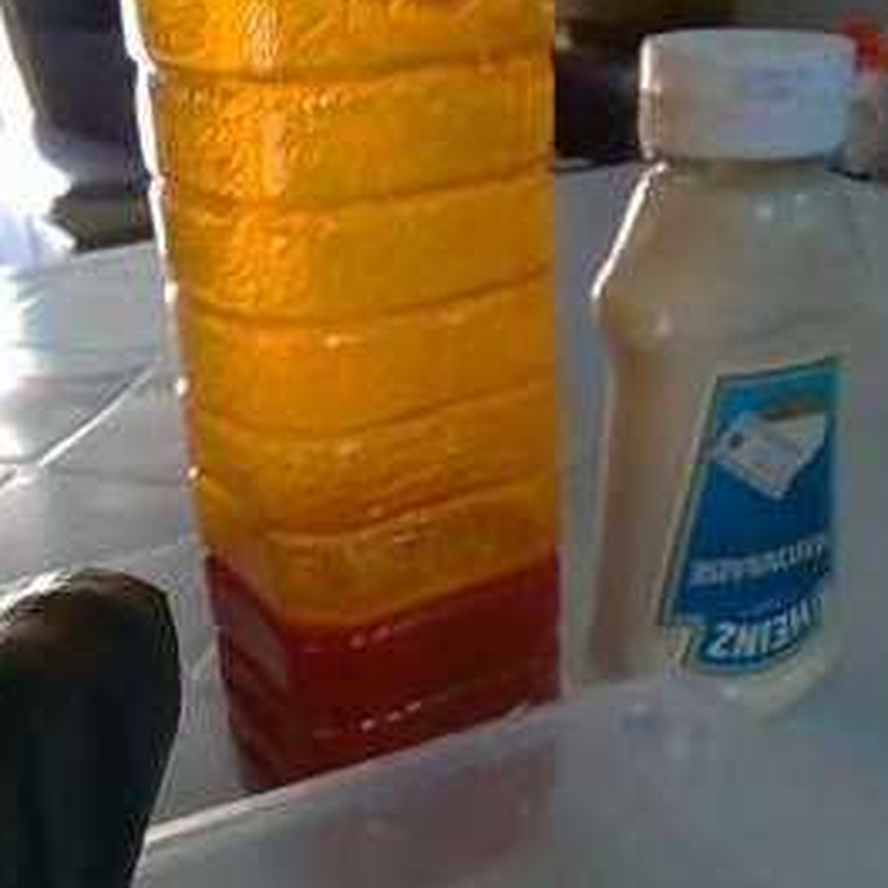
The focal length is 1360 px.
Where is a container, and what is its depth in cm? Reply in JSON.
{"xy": [341, 1], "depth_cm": 19.2}
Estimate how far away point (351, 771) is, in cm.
21.5
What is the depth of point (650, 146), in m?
0.262
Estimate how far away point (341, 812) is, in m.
0.209
